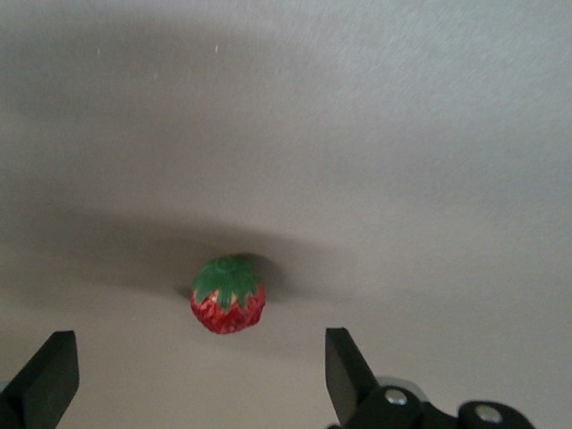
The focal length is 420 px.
[request] Measured only along the gripper's pointing direction, how far away from the fingertips is the strawberry at pixel <228, 297>? Round it.
[reply] Looks like 1 centimetre.
[request] From the wrist camera view, is the strawberry at pixel <228, 297> on the gripper's left side? (Y/N)
[reply] N
[request] Self-check: in my camera frame, up or down to aim at the strawberry at pixel <228, 297>?
[reply] Up from the camera's view.
